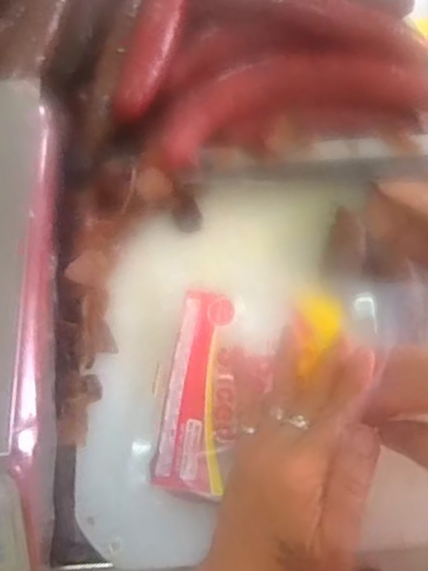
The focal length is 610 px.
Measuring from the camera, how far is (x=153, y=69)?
0.46 meters

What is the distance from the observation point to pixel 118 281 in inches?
17.33

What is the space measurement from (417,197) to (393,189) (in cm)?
1.8

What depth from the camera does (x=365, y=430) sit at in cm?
33.0

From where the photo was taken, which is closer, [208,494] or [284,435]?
[284,435]

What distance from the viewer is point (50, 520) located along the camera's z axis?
0.36 m

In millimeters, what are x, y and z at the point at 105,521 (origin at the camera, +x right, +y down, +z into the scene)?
(-66, 139, 390)

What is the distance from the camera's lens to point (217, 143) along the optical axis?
48.1 centimetres

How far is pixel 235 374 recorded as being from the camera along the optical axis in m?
0.41

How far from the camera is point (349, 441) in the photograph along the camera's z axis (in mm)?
329

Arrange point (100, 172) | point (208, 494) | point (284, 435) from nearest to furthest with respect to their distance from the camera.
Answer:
point (284, 435) < point (208, 494) < point (100, 172)

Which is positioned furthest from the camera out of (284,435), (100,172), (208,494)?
(100,172)

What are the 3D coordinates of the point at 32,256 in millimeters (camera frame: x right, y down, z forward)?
(-119, -21, 396)

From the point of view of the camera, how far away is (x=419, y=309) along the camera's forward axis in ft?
1.44

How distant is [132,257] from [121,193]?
49 mm

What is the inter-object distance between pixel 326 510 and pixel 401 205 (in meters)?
0.23

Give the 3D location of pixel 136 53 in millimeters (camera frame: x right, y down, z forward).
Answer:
(-62, -188, 466)

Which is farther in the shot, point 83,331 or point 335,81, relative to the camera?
point 335,81

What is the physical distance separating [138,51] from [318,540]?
0.36m

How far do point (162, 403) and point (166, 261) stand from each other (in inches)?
4.11

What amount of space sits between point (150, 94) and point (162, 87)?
0.46 inches

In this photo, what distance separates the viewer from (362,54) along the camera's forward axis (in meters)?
0.47

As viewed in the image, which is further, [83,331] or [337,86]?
[337,86]
